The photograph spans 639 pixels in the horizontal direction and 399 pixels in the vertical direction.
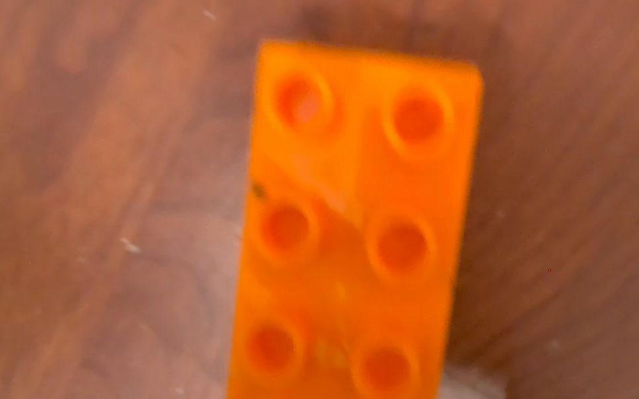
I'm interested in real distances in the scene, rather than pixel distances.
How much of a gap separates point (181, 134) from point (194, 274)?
0.089 feet

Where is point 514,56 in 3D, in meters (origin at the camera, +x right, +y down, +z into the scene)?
(0.031, -0.021, 0.066)

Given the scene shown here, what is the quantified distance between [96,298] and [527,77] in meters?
0.10

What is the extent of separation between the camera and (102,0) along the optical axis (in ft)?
0.27

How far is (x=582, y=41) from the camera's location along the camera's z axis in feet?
0.21

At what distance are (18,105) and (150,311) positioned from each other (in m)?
0.04

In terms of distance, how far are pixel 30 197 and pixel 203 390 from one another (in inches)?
2.05

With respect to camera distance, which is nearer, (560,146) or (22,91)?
(560,146)

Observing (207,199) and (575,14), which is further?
(207,199)

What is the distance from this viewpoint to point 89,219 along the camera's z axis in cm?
9.8

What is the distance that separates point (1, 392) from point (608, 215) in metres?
0.14

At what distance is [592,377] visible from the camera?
7.9cm

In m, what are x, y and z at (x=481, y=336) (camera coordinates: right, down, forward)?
(0.032, 0.025, 0.083)

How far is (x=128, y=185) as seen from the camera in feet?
0.31

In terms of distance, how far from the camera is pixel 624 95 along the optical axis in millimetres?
63

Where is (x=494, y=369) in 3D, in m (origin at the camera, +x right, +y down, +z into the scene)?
(0.035, 0.032, 0.084)

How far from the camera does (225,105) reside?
8.2 centimetres

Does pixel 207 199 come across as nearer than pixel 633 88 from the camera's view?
No

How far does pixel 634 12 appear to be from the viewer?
6.0 cm

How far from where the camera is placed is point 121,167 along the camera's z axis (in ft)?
0.30
